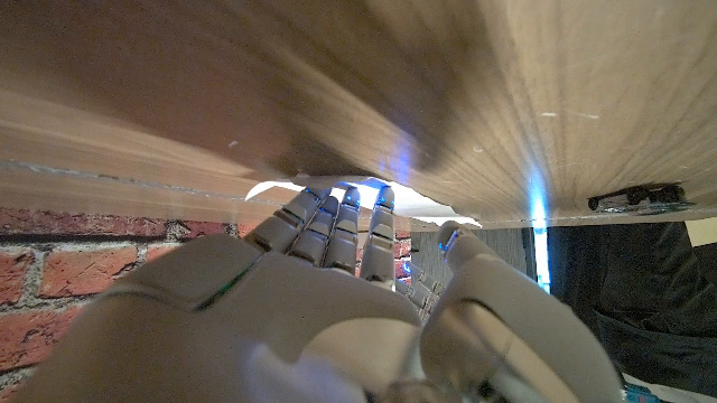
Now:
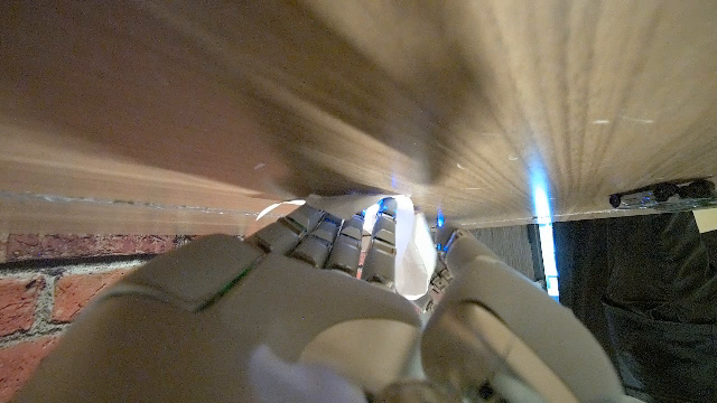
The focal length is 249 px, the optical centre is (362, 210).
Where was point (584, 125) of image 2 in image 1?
[534, 117]
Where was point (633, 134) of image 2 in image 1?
[586, 130]
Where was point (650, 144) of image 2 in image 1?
[606, 142]
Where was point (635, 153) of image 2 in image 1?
[596, 151]
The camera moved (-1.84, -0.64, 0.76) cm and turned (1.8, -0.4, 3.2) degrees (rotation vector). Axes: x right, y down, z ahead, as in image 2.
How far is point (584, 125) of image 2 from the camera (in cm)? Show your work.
In image 1: (534, 117)
Lens distortion: small, but non-square pixels can throw off triangulation
Depth by eye ≈ 10.8 cm
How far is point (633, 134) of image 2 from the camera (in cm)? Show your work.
In image 1: (586, 130)
Lens distortion: small
Without the rotation = (586, 130) rotated by (-1.8, 0.4, -3.2) degrees = (582, 126)
Parallax in x = 582 - 633 = -51 px
Pixels from centre = 582 - 362 = 220 px
Depth = (focal length * move right - pixels from centre * move ahead) / parallax = (249 * (-1.84) - 220 * 0.76) / (-51) = (-458.16 - 167.2) / (-51) = -625.36 / (-51) = 12.3 cm
